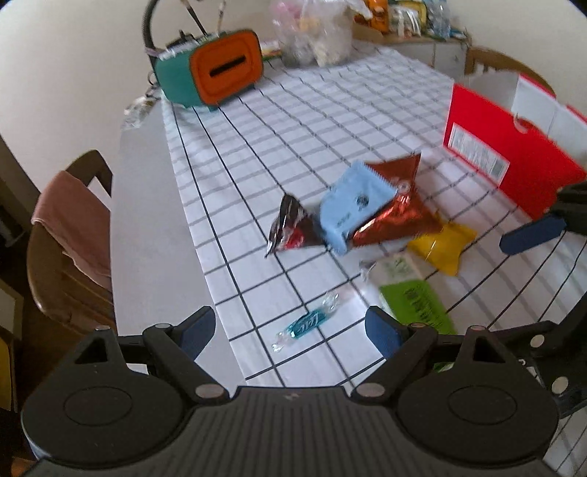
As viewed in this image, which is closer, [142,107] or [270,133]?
[270,133]

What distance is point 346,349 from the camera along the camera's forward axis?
0.699ft

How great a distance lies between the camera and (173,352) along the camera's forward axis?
0.08m

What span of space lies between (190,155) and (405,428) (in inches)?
17.66

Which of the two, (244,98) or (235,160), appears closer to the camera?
(235,160)

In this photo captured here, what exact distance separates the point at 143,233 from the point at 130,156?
9.64 inches

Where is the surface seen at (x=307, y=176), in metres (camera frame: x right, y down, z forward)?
(0.021, -0.087, 0.342)

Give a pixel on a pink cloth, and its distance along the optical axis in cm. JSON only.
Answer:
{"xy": [69, 228], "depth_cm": 42.2}

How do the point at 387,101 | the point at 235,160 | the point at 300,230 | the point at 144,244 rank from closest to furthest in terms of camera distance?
the point at 300,230 < the point at 144,244 < the point at 235,160 < the point at 387,101

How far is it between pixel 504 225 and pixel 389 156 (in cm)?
18.0

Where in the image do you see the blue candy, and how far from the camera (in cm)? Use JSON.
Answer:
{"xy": [308, 324], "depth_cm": 22.3}

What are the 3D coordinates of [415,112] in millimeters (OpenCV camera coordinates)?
(221, -236, 414)

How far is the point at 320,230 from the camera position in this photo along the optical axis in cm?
27.2

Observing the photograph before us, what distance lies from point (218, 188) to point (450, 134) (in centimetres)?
33.7

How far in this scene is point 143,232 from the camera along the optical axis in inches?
12.85

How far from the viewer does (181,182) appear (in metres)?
0.37

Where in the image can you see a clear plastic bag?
(315, 33)

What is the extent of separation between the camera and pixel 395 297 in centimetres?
21.1

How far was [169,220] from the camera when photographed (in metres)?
0.33

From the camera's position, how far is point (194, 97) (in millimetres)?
454
